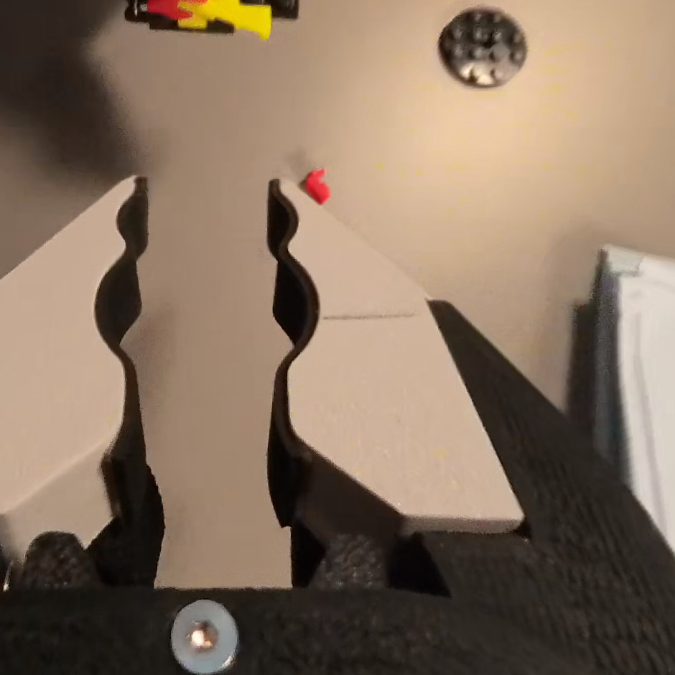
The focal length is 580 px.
Input: Determine whether point <235, 356> or point <559, 182> is closer to the camera.
1) point <559, 182>
2) point <235, 356>
Output: 2)
Input: What's the camera's distance to point <625, 518>?
1) 13.0 cm
2) 4.4 cm
3) 22.4 cm
4) 7.6 cm
Output: 4)
Input: Tell me how far into the scene point <304, 388> sits, measured from the camera.
1) 3.0 cm
2) 8.2 cm
3) 5.0 cm
Output: 2)
